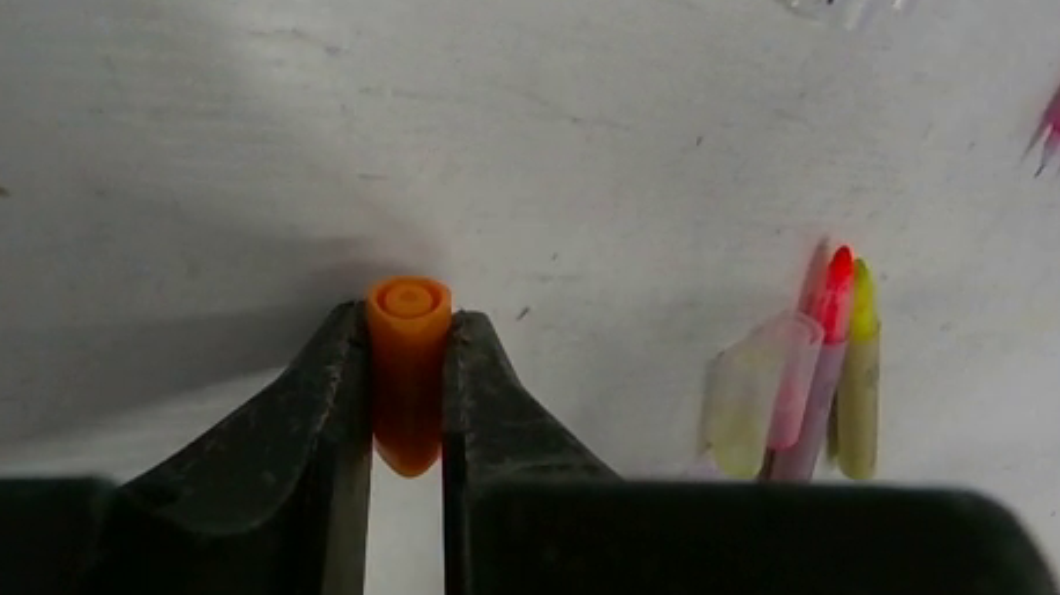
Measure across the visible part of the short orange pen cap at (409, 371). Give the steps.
Actual size ≈ 3.4 cm
Edge pixels: (409, 276), (409, 478)
Size in the image = 478 − 276 = 202 px
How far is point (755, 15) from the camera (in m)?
0.160
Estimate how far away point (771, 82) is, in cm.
17.2
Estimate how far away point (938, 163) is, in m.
0.220
